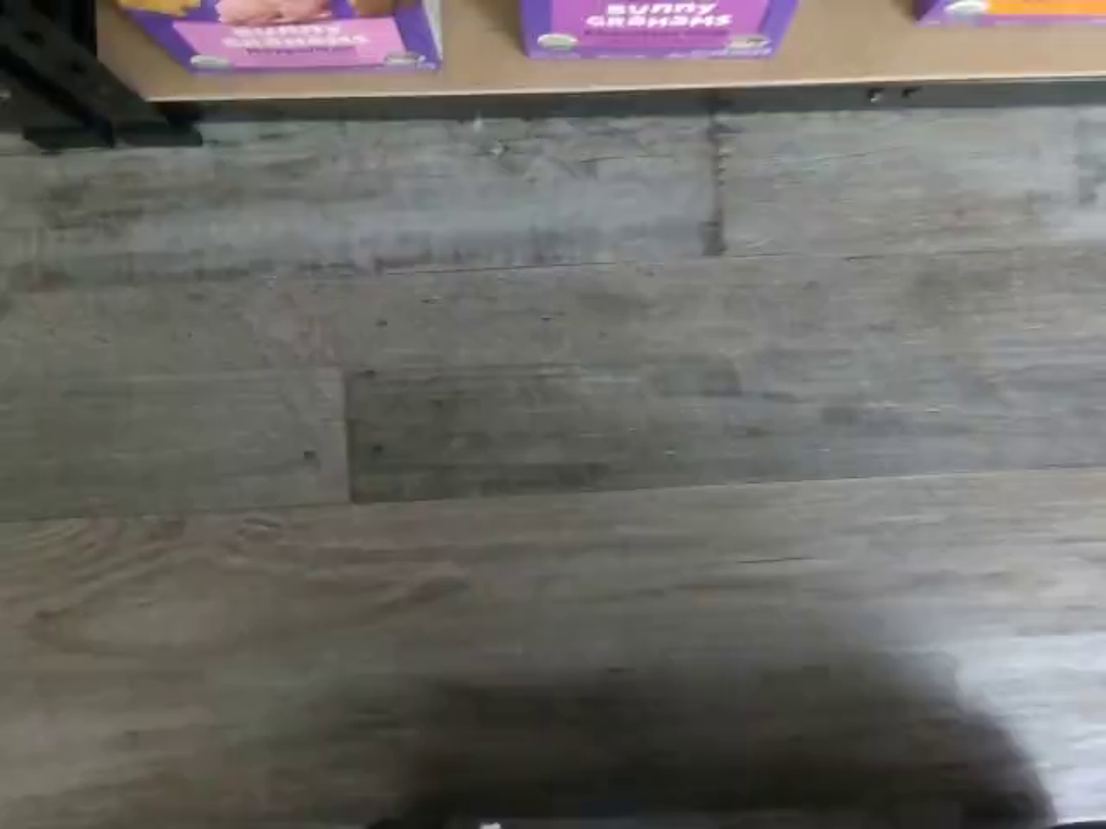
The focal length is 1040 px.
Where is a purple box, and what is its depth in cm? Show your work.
Pixel: (662, 35)
Opposite edges: (524, 29), (787, 29)
Apparent span = 787 - 524 = 263 px
True span ≈ 13.5 cm
Distance from the camera = focal length * true span / apparent span = 1040 * 13.5 / 263 = 53.4 cm
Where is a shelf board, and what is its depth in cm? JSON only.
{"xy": [842, 42], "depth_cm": 58.4}
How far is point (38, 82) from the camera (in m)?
0.55
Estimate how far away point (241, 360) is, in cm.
64.8
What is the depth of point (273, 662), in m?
0.64
